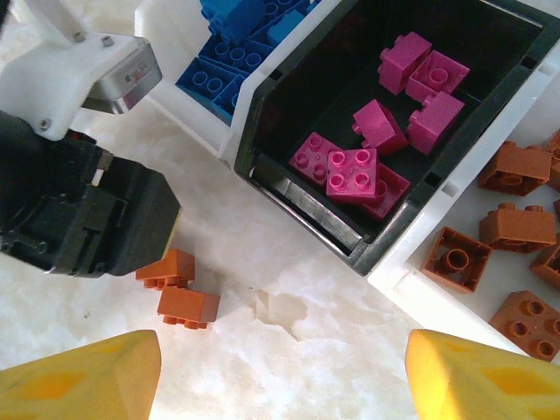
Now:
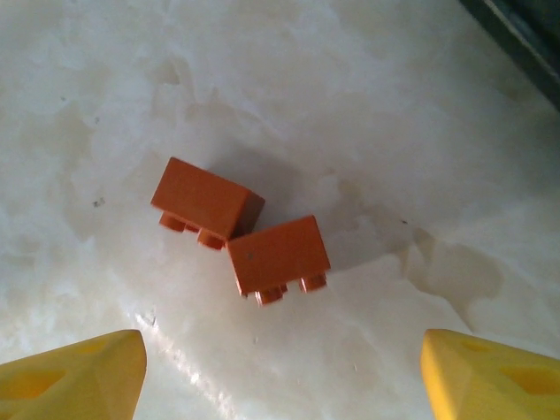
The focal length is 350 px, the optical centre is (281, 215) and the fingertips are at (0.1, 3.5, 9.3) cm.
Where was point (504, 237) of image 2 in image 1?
[302, 284]
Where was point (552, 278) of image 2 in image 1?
[330, 300]
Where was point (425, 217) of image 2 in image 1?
[262, 282]
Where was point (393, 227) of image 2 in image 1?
[246, 292]
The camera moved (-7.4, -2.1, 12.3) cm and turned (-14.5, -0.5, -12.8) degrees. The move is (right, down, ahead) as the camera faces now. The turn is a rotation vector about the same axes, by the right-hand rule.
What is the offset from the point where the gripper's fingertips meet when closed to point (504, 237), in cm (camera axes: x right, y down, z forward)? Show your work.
In image 1: (302, 284)
Lens distortion: small
Without the rotation = (302, 284) rotated by (14.5, 0.5, 12.8) degrees = (299, 198)
Disparity in x = 299 - 504 = -205 px
Pixels from centre = 299 - 281 = 18 px
Depth = (focal length × move right - pixels from centre × move ahead) / disparity = (350 × (-7.4) - 18 × 12.3) / (-205) = (-2590 - 221.4) / (-205) = -2811.4 / (-205) = 13.7 cm
Right of the camera ≈ 8.9 cm
Down from the camera ≈ 0.9 cm
Offset = (right, down, depth) - fingertips = (8.9, 0.9, 13.7) - (0.1, 3.5, 9.3) = (8.8, -2.6, 4.4) cm
Between the fingers? no
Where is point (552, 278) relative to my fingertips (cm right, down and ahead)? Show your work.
In image 1: (330, 300)
Lens distortion: small
Without the rotation = (330, 300) rotated by (14.5, 0.5, 12.8) degrees = (322, 219)
Disparity in x = 322 - 552 = -230 px
Pixels from centre = 322 - 281 = 41 px
Depth = (focal length × move right - pixels from centre × move ahead) / disparity = (350 × (-7.4) - 41 × 12.3) / (-230) = (-2590 - 504.3) / (-230) = -3094.3 / (-230) = 13.5 cm
Right of the camera ≈ 10.7 cm
Down from the camera ≈ 2.4 cm
Offset = (right, down, depth) - fingertips = (10.7, 2.4, 13.5) - (0.1, 3.5, 9.3) = (10.6, -1.1, 4.2) cm
Between the fingers? no
